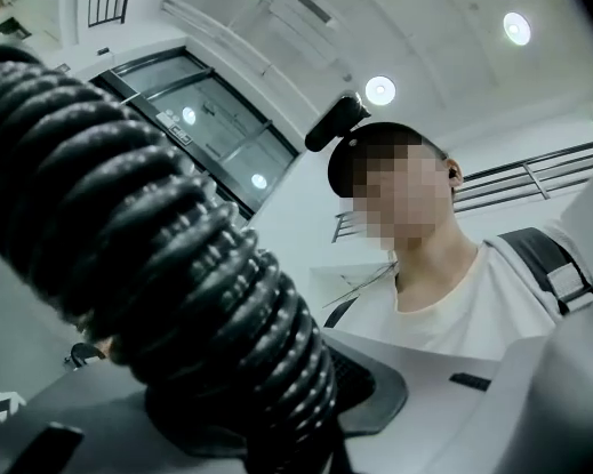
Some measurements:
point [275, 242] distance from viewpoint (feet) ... 8.2
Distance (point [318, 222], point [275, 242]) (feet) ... 3.5
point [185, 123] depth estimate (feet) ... 7.3
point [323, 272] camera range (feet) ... 9.4
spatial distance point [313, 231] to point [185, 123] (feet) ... 9.5
